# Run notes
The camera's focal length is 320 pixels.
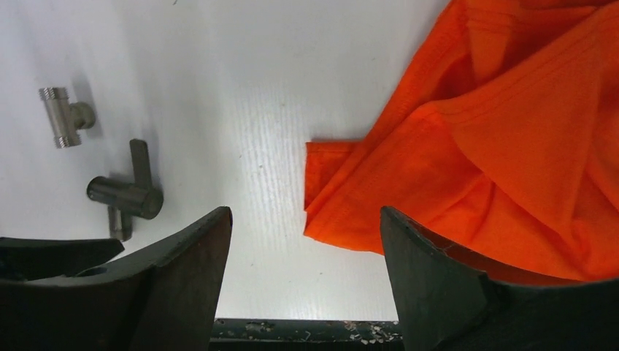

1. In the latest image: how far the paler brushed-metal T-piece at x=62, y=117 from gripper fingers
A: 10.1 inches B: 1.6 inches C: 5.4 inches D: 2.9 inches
A
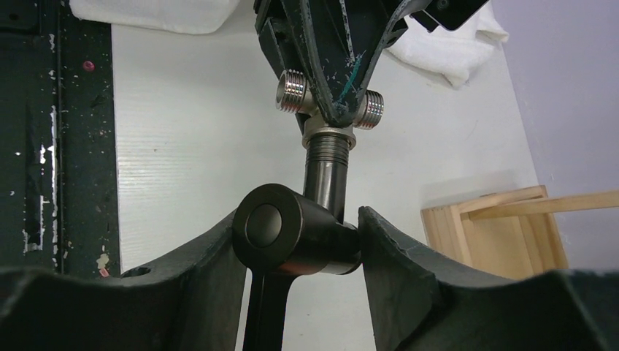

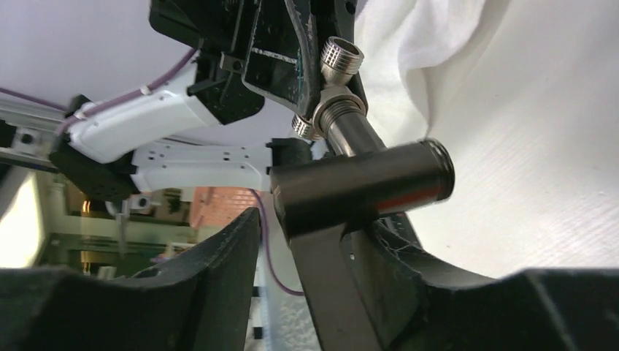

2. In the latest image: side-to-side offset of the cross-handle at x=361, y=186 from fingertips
Right by 0.8 inches
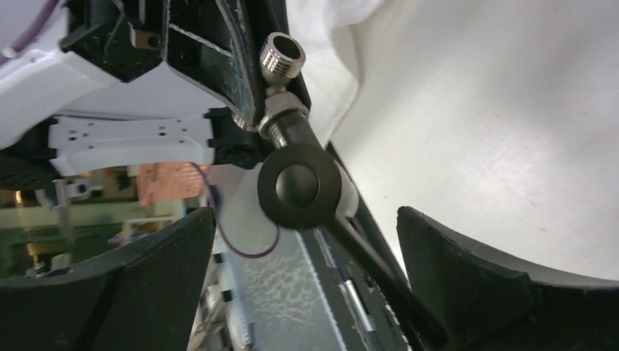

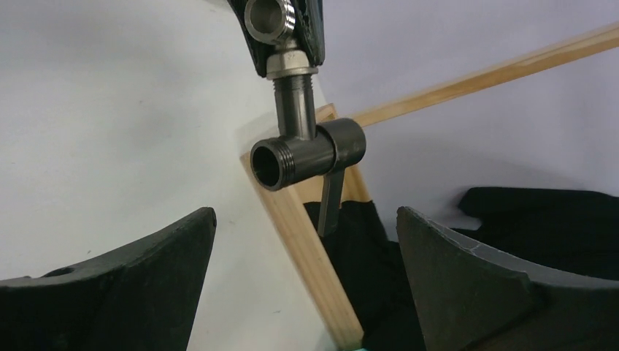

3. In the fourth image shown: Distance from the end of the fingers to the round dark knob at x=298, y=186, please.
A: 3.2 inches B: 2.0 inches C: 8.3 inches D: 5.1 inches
B
